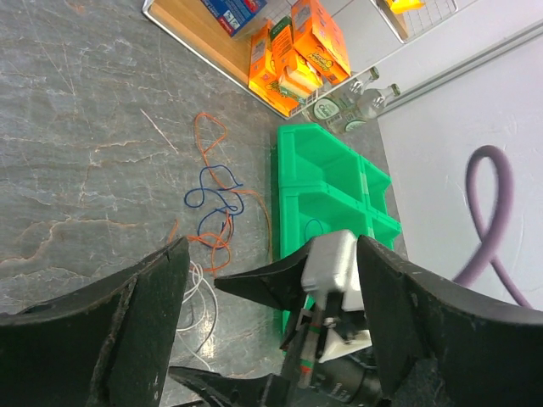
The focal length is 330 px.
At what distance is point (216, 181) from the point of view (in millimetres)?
466

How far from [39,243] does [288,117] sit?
18.11 inches

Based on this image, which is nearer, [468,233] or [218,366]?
[218,366]

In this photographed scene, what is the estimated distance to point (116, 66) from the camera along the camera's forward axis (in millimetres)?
404

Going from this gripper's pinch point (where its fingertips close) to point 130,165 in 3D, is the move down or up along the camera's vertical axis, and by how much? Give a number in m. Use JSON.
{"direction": "up", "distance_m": 0.063}

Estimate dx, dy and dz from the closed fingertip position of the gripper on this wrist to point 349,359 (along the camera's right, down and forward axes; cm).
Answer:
(5.4, 9.1, 8.5)

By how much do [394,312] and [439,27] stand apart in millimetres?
937

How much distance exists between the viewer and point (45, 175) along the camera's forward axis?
12.18 inches

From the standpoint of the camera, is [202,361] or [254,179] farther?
[254,179]

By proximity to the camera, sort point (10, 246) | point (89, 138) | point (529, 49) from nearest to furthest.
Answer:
point (10, 246) < point (89, 138) < point (529, 49)

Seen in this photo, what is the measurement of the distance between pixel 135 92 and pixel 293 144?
25.7 centimetres

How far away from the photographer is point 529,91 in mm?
821

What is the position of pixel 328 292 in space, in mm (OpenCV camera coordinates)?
(28, 47, 179)

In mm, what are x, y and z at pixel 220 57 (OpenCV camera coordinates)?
(-92, -239, 538)

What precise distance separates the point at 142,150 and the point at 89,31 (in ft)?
0.505

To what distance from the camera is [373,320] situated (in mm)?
125

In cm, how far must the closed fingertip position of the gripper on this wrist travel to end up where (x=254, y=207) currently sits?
36.1

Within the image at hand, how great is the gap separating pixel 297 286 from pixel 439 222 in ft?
2.428

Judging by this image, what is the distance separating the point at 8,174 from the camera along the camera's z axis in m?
0.288

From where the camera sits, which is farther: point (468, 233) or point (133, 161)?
point (468, 233)

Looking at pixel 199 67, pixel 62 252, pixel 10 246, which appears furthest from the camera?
pixel 199 67

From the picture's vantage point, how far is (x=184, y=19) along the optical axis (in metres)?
0.501

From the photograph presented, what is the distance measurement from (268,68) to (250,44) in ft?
0.309

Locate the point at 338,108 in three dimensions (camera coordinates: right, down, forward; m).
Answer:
(0.122, -0.191, 0.659)

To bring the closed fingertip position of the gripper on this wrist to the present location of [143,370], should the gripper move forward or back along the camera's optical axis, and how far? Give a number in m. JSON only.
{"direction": "back", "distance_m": 0.051}

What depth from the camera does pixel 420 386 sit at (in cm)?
8.5

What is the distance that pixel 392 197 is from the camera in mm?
950
